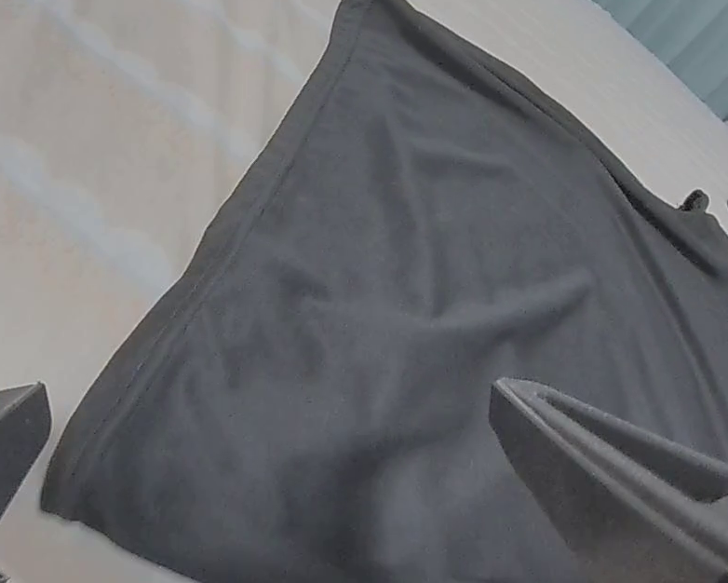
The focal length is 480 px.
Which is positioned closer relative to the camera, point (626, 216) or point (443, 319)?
point (443, 319)

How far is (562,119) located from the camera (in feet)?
1.25

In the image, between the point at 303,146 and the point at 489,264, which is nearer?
the point at 303,146

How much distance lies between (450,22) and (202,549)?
1.473 feet

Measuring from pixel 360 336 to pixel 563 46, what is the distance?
0.61 m

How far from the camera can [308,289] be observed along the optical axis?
0.18 metres

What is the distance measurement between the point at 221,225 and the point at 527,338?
15.5cm

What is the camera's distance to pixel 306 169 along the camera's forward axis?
0.21 m

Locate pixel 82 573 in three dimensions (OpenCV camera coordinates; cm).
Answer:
(-7.7, 8.8, 12.3)

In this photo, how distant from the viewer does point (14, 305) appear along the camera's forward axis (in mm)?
128

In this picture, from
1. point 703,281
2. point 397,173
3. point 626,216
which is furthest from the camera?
point 703,281

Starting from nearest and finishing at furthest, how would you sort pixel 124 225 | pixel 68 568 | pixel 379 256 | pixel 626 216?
1. pixel 68 568
2. pixel 124 225
3. pixel 379 256
4. pixel 626 216

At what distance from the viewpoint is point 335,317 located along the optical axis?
0.18 m

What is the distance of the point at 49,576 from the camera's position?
0.392ft

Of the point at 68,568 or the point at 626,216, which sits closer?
the point at 68,568

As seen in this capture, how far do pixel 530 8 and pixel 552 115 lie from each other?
1.199 ft

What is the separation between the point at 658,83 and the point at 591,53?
0.37 m

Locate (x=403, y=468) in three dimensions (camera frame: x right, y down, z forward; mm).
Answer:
(14, 61, 169)

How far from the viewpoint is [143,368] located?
140mm

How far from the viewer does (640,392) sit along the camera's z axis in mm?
278

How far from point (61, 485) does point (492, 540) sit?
0.15 meters

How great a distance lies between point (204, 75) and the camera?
0.21 meters

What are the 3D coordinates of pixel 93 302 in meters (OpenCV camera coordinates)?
(-0.086, 0.007, 0.143)
